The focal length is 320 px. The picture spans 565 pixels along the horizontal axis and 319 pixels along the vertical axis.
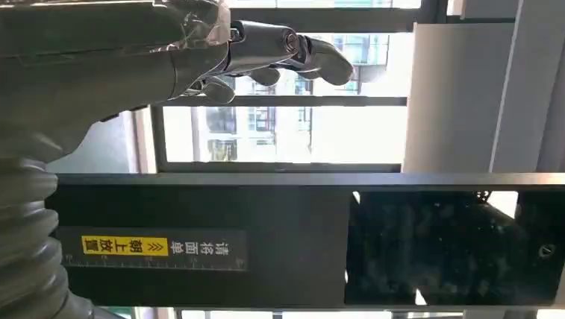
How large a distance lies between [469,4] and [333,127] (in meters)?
1.17

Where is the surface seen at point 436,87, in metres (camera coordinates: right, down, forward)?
(1.033, -0.484, 2.152)

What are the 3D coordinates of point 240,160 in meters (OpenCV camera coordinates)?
(-0.330, 0.007, 2.497)

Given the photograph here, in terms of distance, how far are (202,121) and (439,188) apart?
2284 millimetres

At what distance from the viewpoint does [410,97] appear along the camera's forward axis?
2.17 meters

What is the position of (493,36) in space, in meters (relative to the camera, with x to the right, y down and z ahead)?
(1.370, -0.804, 2.080)

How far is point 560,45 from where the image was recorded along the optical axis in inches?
78.92

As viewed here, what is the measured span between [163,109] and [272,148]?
88.8 centimetres

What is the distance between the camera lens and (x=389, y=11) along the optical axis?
218.4 cm

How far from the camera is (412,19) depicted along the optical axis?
218.6 cm

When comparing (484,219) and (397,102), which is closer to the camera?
(484,219)

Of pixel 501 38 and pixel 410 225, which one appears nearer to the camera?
pixel 410 225

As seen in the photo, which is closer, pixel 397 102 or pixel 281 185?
pixel 281 185

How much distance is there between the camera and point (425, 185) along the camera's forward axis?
305 mm

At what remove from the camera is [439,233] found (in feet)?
1.05

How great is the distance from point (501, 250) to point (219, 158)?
2292 millimetres

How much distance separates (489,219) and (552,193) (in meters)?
0.06

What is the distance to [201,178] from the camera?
1.021 feet

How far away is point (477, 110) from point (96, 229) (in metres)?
2.42

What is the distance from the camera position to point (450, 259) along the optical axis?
0.33 m

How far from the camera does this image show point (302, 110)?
239.6 centimetres
